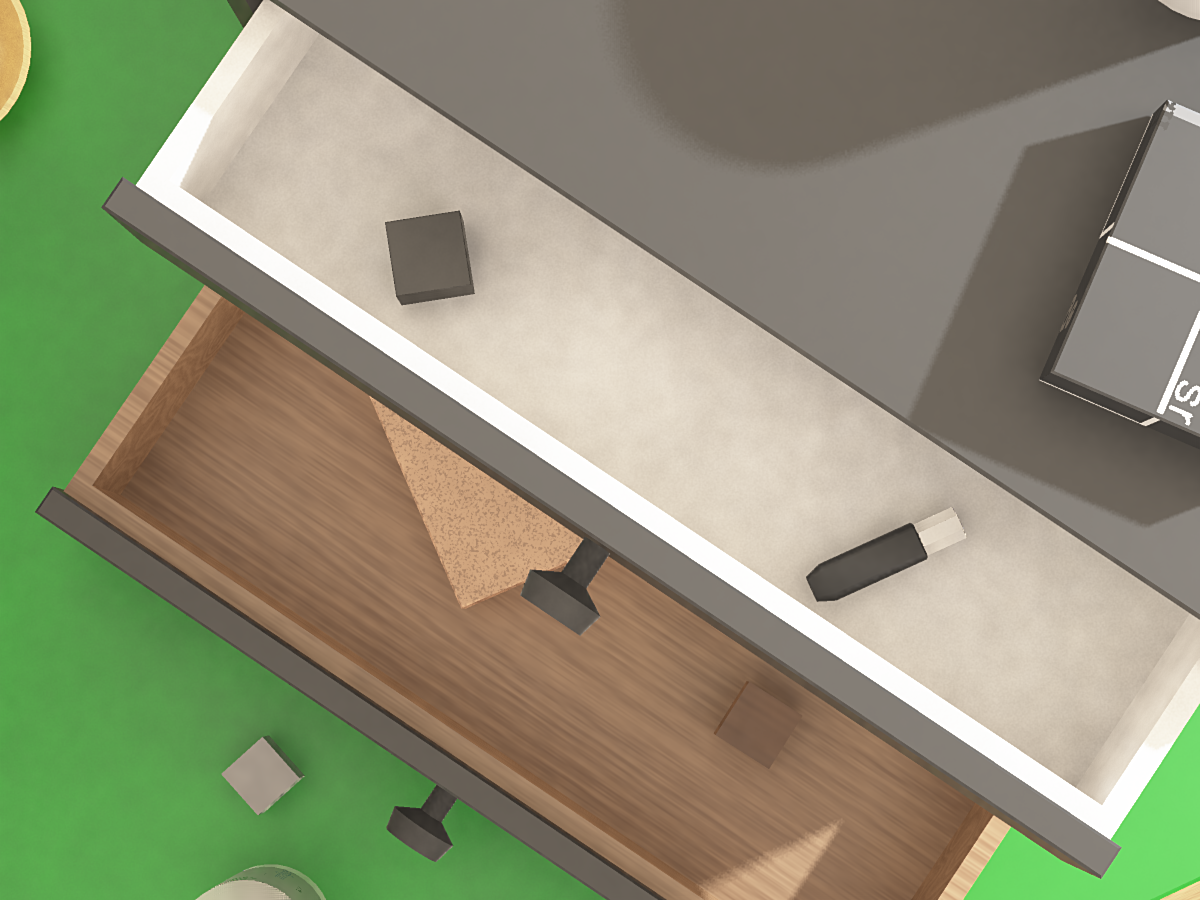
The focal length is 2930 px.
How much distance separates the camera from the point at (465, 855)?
About 120.9cm from the camera.
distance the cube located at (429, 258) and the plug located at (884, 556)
~18.4cm
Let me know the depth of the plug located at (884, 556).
99.3cm.
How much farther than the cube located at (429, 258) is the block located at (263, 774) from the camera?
I'd say 20.3cm.
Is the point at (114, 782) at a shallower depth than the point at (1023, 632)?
No
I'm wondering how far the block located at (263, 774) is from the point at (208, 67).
Approximately 29.8cm.
